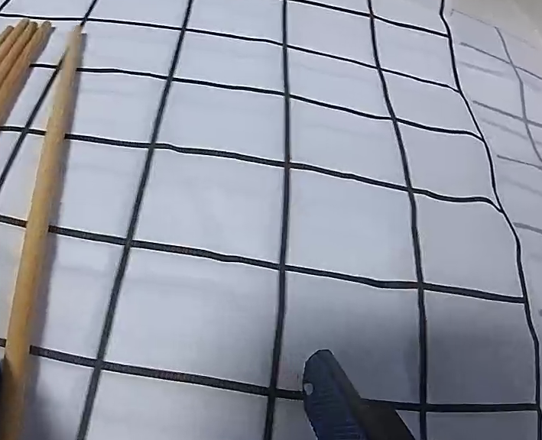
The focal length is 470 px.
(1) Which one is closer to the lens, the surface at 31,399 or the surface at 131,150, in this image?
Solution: the surface at 31,399
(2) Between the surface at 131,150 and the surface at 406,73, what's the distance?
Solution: 5.6 in
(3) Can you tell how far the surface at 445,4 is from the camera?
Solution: 9.8 in
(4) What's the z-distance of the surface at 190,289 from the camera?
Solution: 5.2 in
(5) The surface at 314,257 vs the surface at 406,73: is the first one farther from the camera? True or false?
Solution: false
